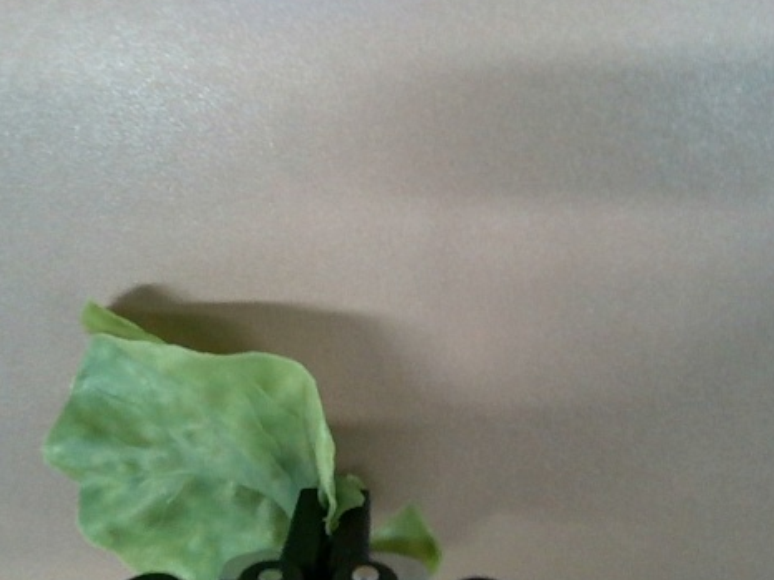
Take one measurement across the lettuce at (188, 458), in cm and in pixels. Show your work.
Real size ≈ 7.2 cm
Edge pixels: (57, 422), (355, 505)
Size in pixels = √((355 − 57)² + (505 − 422)²) = 309 px
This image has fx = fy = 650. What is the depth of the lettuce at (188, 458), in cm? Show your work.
Distance = focal length × real size / size in pixels = 650 × 7.2 / 309 = 15.1 cm
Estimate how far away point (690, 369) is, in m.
0.164
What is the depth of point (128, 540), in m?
0.155
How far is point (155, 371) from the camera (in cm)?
14.0
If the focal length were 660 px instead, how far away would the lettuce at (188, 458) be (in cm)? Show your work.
Distance = focal length × real size / size in pixels = 660 × 7.2 / 309 = 15.4 cm
